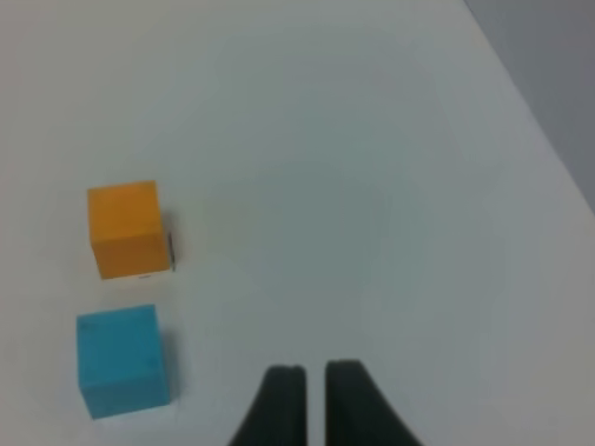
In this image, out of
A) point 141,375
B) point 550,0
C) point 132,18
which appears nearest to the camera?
point 141,375

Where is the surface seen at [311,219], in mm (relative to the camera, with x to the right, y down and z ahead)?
(9, -2, 475)

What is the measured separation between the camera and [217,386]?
1.298 feet

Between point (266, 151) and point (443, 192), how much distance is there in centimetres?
12.8

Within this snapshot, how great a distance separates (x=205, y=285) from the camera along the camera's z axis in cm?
43.8

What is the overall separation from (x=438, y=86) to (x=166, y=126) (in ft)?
0.706

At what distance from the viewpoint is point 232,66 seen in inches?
22.53

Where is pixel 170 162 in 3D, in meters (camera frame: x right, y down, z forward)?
(-0.089, -0.042, 0.501)

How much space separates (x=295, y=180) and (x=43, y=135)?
0.183m

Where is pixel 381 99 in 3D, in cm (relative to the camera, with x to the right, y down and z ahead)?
(6.5, -9.6, 55.6)

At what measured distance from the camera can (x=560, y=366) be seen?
415 mm

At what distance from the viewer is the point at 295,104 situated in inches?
21.56

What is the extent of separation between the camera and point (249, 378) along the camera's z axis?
0.400m

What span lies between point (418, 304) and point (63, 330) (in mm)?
210

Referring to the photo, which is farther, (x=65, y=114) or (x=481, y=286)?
(x=65, y=114)

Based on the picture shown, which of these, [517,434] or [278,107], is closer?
[517,434]

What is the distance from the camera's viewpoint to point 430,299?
1.442 feet

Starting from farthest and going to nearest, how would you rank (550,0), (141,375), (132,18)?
(132,18)
(550,0)
(141,375)

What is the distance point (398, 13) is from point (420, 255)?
26.5 cm

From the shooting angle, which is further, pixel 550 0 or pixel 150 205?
pixel 550 0

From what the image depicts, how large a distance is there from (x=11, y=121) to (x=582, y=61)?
398 mm

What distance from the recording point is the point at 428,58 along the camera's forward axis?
1.940 ft

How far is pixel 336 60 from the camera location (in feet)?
1.917
